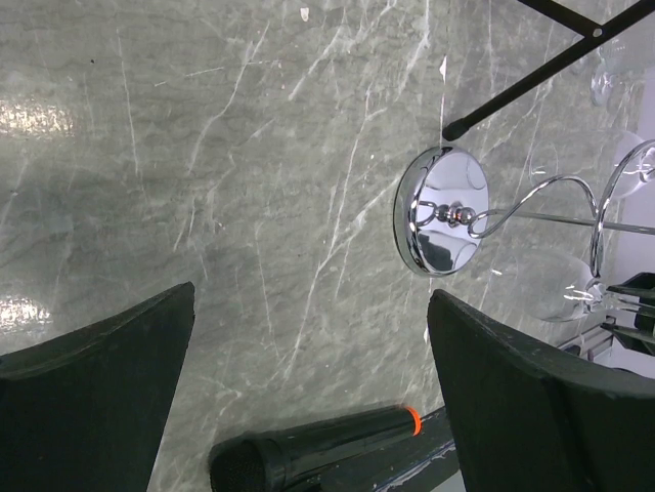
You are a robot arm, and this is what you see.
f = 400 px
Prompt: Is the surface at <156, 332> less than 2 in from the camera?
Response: No

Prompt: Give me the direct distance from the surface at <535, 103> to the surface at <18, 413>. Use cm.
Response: Around 62.8 cm.

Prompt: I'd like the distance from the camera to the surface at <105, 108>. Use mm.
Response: The surface at <105, 108> sits about 250 mm away.

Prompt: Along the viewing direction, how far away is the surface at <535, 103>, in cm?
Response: That's 54.4 cm.

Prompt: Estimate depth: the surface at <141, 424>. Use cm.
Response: 10.8 cm from the camera.

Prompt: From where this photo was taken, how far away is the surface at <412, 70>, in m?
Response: About 0.399 m from the camera.

